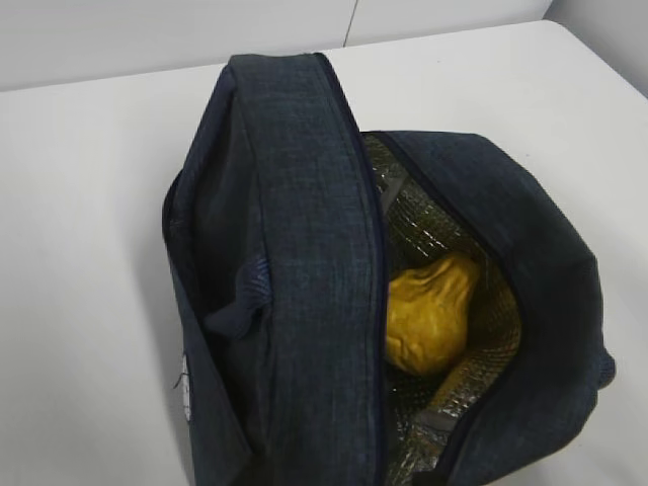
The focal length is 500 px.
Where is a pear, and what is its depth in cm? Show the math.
Position in the image: (429, 312)
Edge pixels: (414, 374), (439, 259)
Span in the image = sqrt((439 - 414)**2 + (374 - 259)**2) = 118 px
Real span ~ 8.1 cm
Distance = focal length * real span / span in the image = 500 * 8.1 / 118 = 34.3 cm
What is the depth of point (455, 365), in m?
0.317
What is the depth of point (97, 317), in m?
0.340
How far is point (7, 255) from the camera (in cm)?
35.1
